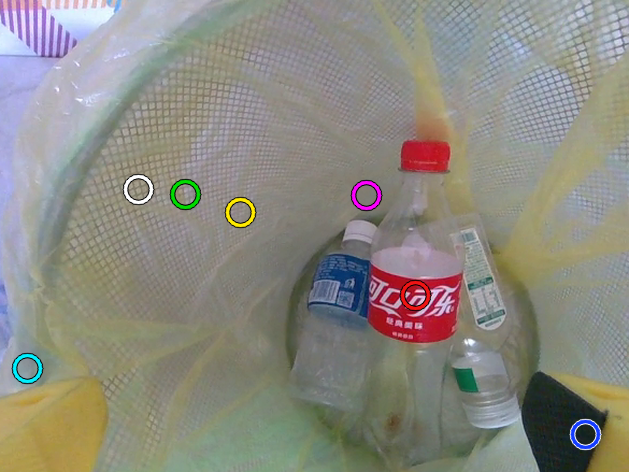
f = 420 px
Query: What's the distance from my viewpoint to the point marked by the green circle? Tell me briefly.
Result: The camera is 8 inches from the point marked by the green circle.
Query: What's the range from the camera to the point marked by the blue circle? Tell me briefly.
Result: 3 inches, roughly.
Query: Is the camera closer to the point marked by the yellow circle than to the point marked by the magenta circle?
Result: yes
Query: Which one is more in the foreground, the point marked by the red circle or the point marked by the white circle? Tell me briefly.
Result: Should be the point marked by the white circle.
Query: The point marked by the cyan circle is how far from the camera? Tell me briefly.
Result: 5 inches.
